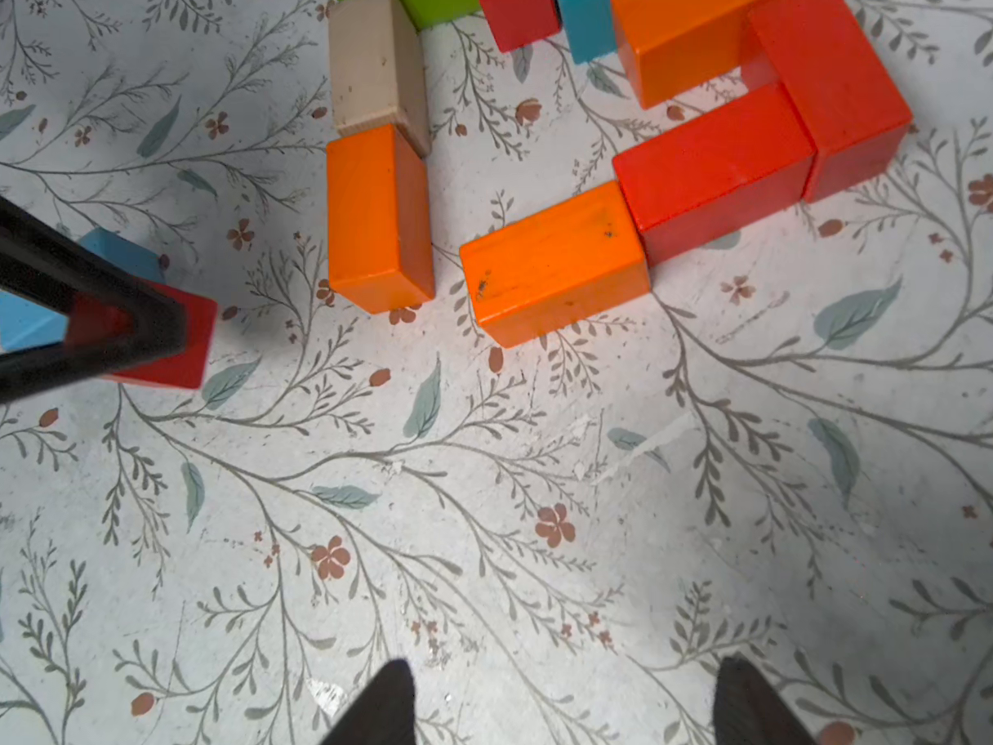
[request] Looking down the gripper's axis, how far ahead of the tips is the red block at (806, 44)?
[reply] Approximately 5.8 inches.
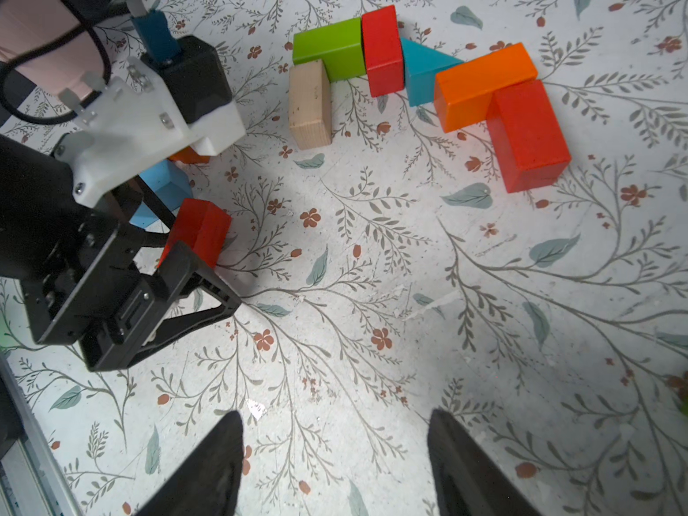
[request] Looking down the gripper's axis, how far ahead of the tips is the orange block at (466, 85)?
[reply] Approximately 6.9 inches.
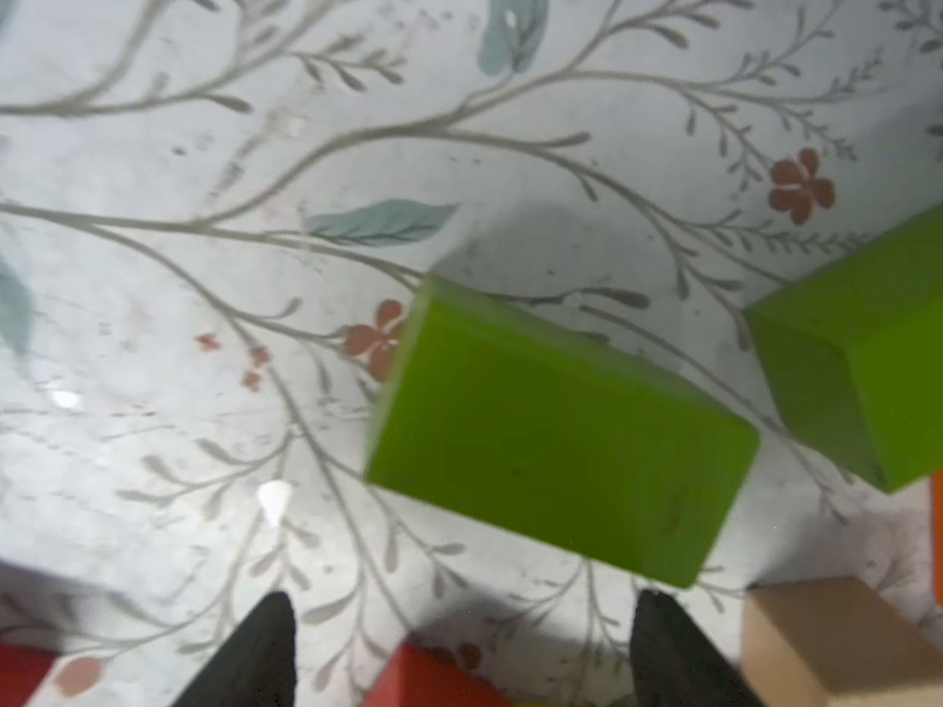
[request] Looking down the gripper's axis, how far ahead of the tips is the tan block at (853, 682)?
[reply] Approximately 0.3 inches.
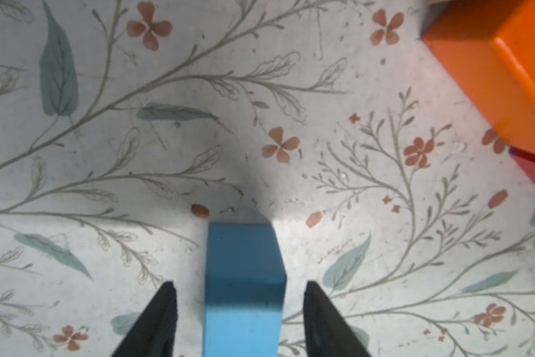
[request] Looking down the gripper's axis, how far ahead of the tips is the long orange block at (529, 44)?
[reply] Approximately 0.5 inches.
